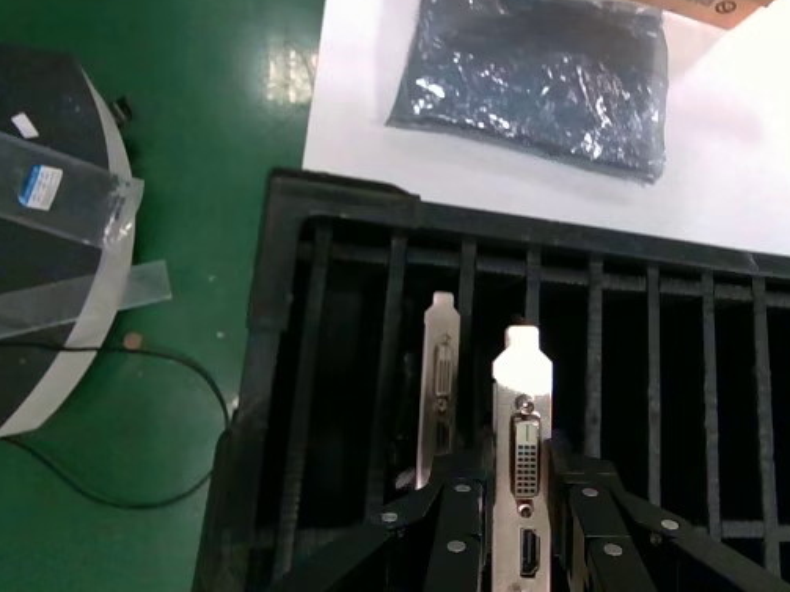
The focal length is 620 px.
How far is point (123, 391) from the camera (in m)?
0.971
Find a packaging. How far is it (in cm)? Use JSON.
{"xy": [38, 187], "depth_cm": 80.4}
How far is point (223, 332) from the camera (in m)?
1.046
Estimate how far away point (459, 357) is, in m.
0.314
